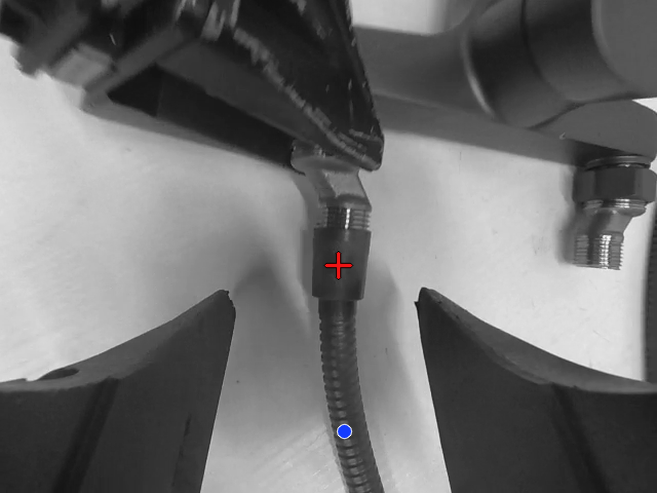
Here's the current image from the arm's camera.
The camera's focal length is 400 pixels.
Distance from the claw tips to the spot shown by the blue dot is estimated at 5 cm.
